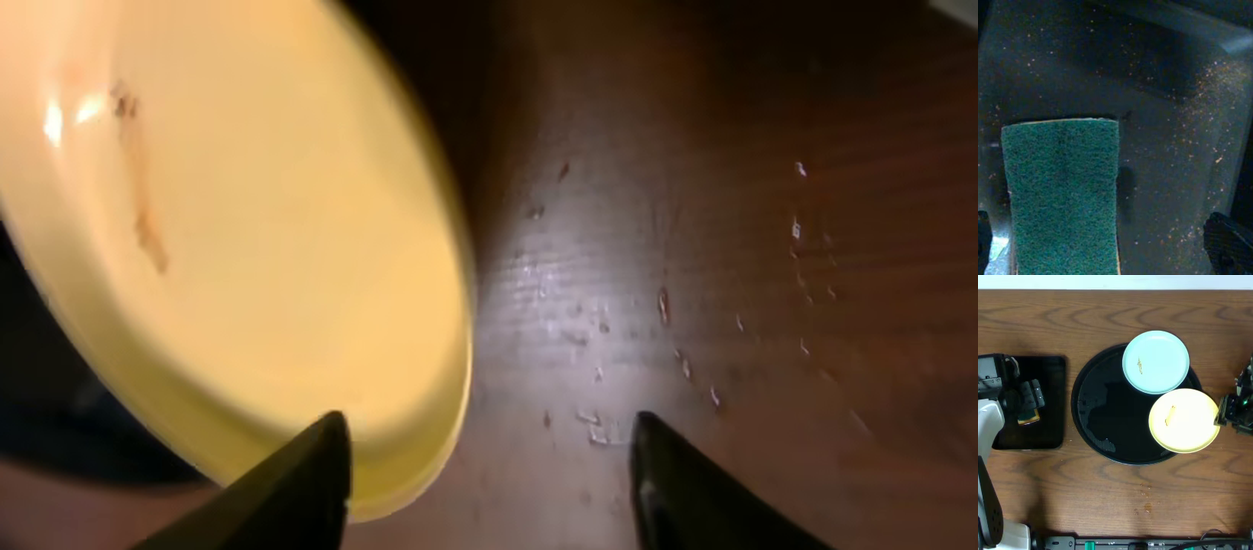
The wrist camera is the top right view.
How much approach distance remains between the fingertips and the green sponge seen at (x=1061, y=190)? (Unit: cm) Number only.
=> 3.3
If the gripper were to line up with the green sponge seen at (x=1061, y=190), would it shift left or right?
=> left
